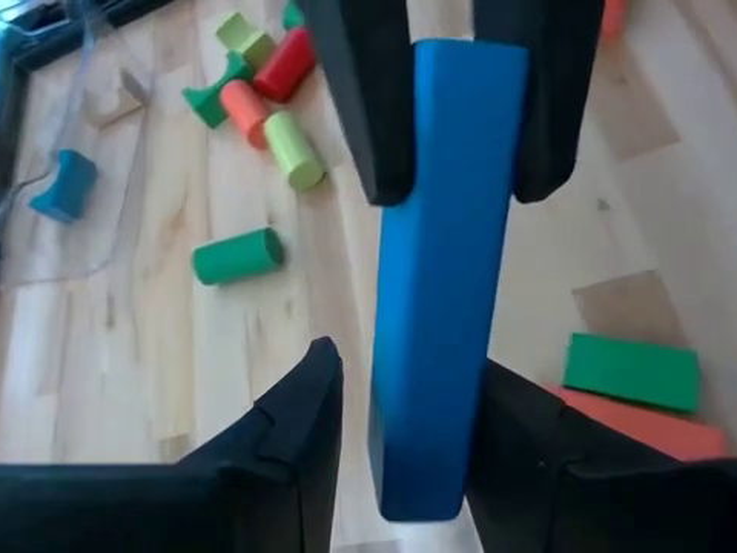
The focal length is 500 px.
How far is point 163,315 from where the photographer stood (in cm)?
38.5

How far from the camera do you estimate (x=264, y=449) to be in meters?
0.061

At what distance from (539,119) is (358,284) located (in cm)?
27.9

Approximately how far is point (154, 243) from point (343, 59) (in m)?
0.394

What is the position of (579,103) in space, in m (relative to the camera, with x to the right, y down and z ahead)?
(0.028, -0.023, 0.067)

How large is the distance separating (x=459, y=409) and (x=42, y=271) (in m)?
0.487

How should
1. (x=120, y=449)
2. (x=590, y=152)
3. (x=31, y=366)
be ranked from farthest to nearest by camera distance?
(x=31, y=366), (x=120, y=449), (x=590, y=152)

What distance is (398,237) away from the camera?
0.248 feet

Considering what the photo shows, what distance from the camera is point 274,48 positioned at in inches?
16.99

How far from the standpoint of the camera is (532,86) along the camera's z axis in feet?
0.219

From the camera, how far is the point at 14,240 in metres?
0.477

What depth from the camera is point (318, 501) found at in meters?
0.073

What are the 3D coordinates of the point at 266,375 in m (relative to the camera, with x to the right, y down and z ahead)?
(-0.071, 0.068, 0.339)

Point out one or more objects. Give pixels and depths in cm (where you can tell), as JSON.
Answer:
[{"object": "orange block", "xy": [639, 430]}, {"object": "green block", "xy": [631, 374], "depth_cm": 26.0}]

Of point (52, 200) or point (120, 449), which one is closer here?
point (120, 449)

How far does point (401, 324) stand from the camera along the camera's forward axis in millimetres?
76

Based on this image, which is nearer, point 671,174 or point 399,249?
point 399,249

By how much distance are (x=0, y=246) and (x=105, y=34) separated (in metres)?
0.257
